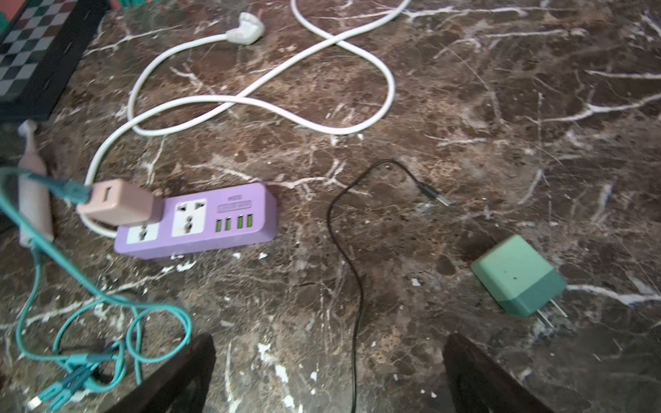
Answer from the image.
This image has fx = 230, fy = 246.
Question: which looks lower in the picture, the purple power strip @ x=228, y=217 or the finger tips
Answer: In the picture, the finger tips appear lower than the purple power strip @ x=228, y=217.

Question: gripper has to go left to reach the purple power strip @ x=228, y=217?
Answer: Yep

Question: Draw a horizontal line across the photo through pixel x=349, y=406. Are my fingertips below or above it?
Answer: The fingertips appear above pixel x=349, y=406 in the photo.

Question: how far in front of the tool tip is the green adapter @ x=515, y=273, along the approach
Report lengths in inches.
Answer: Roughly 3.0 inches.

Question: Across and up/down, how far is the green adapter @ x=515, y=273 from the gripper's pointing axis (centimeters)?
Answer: You'd move 14.1 centimeters right and 2.8 centimeters down.

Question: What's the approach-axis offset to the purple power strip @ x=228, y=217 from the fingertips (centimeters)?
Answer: That'd be 13.5 centimeters.

